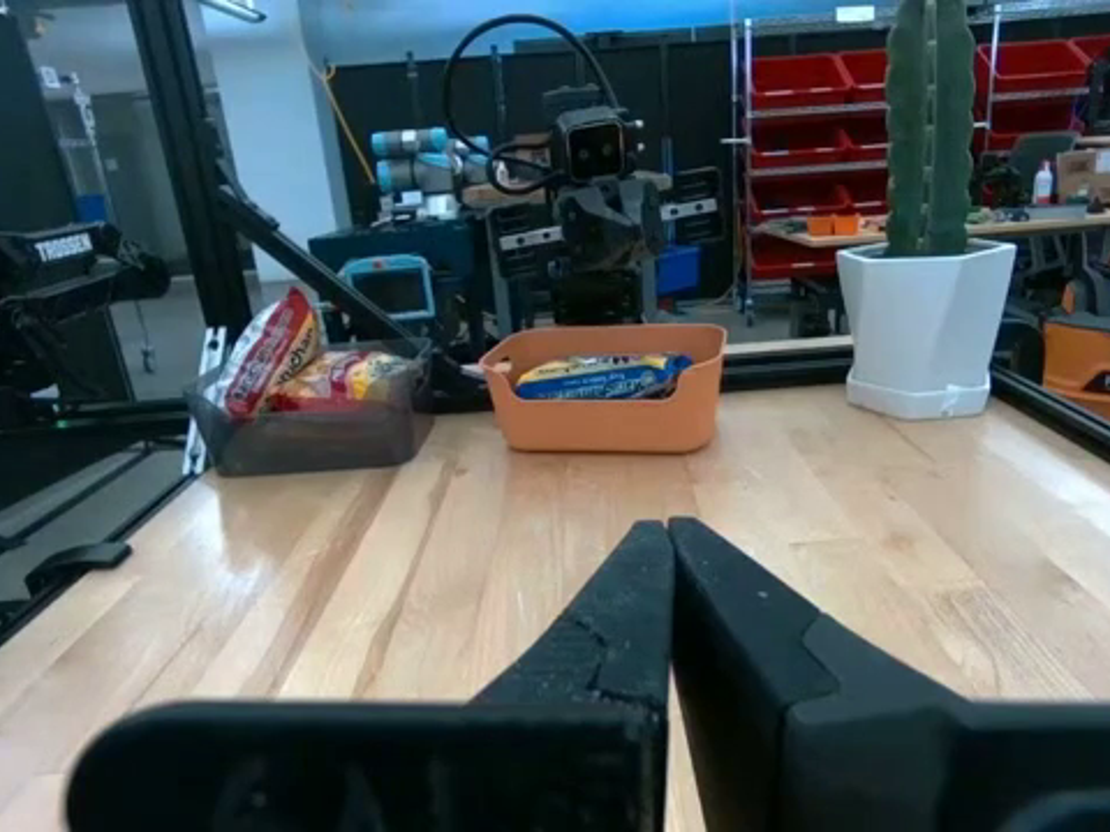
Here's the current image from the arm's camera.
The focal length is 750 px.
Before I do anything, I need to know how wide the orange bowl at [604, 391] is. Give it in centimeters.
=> Something like 18.5 centimeters.
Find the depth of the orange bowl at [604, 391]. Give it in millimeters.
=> It's roughly 607 millimeters from the lens.
